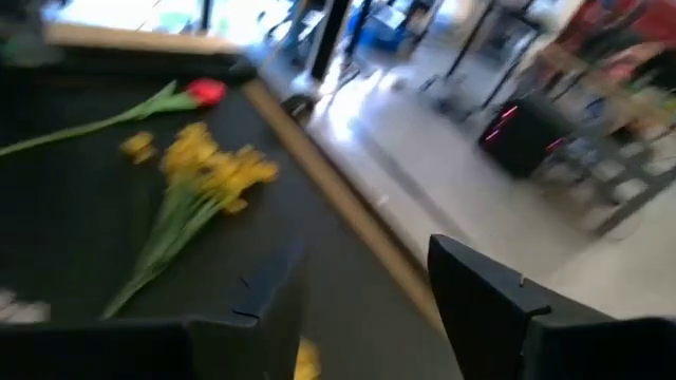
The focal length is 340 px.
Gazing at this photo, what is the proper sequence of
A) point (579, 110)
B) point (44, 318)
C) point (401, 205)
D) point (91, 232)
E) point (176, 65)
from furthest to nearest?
point (579, 110) > point (401, 205) > point (176, 65) > point (91, 232) > point (44, 318)

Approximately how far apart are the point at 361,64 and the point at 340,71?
37.9 cm

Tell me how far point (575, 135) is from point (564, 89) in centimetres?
55.1

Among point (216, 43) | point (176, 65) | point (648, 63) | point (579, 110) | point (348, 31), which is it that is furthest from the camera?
point (348, 31)

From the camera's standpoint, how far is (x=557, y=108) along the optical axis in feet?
9.110

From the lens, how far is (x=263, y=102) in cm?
60.2

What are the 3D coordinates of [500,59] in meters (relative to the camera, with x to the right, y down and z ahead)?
(1.867, -1.594, 4.116)

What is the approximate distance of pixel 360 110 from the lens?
268.7 centimetres

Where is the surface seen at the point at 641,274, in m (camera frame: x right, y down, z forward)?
(2.129, 0.595, 2.444)

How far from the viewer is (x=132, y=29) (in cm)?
59.9

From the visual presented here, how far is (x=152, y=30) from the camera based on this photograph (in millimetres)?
623

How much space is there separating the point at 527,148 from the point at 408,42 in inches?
83.38

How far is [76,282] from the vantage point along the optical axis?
0.292m

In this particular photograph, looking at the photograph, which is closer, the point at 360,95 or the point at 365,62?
the point at 360,95

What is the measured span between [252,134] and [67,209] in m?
0.258

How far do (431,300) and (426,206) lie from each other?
68.27 inches

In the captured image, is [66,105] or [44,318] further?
[66,105]

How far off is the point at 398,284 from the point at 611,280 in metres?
2.546

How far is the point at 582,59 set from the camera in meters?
2.770

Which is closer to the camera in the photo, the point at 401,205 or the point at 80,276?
the point at 80,276

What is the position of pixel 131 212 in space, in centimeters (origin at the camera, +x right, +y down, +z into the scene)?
(-22.4, 2.2, 35.9)

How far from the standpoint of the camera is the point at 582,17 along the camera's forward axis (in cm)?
275.1

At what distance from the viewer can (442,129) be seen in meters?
2.994
